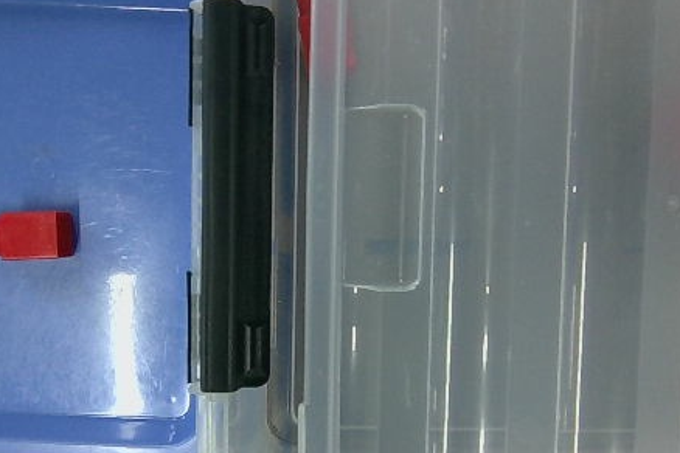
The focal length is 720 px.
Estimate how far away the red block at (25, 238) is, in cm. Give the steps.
True size ≈ 2.9 cm
Endpoints: (24, 213), (26, 258)
Size in the image = sqrt((26 - 24)^2 + (258 - 213)^2) = 45 px
Depth = focal length * true size / size in the image = 720 * 2.9 / 45 = 46.4 cm
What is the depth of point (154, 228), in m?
0.499
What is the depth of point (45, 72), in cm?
49.2
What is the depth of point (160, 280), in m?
0.501
